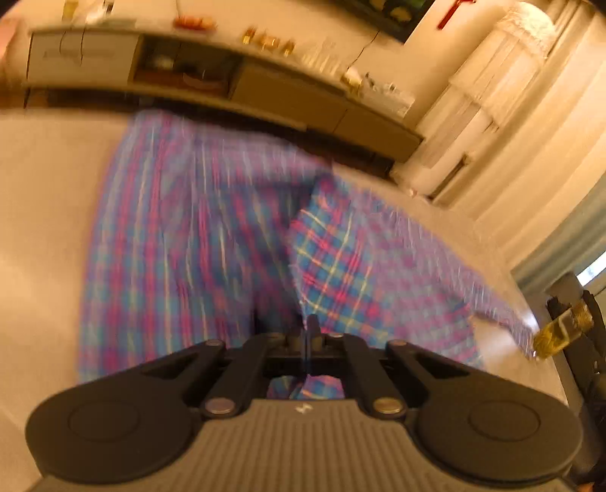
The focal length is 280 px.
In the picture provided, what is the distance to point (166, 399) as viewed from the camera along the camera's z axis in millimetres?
59

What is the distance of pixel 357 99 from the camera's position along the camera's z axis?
51.47 inches

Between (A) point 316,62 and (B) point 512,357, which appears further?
(A) point 316,62

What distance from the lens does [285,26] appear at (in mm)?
1156

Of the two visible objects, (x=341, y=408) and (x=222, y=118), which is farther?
(x=222, y=118)

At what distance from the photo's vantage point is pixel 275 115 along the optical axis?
1240 millimetres

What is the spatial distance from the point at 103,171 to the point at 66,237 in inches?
3.98

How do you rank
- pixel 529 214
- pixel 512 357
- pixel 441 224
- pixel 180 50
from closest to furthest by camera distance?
pixel 512 357 < pixel 441 224 < pixel 180 50 < pixel 529 214

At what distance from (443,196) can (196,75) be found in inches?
68.61

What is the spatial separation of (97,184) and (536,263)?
1.915 meters

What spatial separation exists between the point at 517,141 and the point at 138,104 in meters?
2.284

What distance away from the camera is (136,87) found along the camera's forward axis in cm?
93.2

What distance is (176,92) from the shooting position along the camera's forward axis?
39.98 inches

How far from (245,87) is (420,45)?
1180 millimetres

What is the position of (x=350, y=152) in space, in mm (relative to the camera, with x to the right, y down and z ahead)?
(291, -641, 1691)

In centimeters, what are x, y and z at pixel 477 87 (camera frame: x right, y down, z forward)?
(106.1, -101.6, 125.1)

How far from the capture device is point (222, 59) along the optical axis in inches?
44.84

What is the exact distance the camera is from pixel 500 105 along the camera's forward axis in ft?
4.081

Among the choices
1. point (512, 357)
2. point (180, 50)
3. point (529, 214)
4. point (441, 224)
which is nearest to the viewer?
point (512, 357)

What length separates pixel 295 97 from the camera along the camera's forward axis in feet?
3.883

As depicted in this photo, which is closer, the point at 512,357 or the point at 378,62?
the point at 512,357

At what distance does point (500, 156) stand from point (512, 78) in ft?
1.829

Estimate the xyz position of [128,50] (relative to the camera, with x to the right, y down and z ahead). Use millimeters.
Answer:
(-762, -876, 780)
